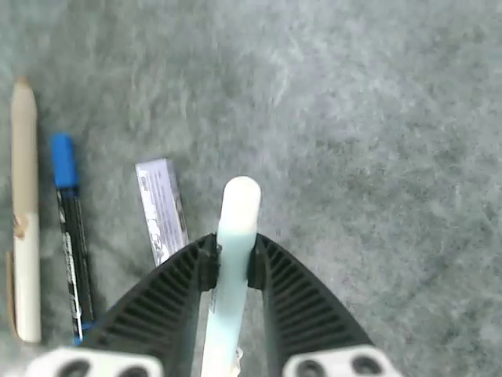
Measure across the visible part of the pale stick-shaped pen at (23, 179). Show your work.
Real span ≈ 13.6 cm
Endpoints: (21, 78), (27, 341)
Span in the image = √((27 - 21)² + (341 - 78)²) = 263 px
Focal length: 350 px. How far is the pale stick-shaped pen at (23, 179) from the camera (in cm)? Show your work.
Distance from the camera = focal length · real span / span in the image = 350 · 13.6 / 263 = 18.1 cm
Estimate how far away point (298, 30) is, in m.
0.183
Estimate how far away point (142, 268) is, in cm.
18.8
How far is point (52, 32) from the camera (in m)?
0.186
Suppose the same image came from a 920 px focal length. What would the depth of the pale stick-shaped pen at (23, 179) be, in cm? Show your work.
Distance from the camera = focal length · real span / span in the image = 920 · 13.6 / 263 = 47.6 cm
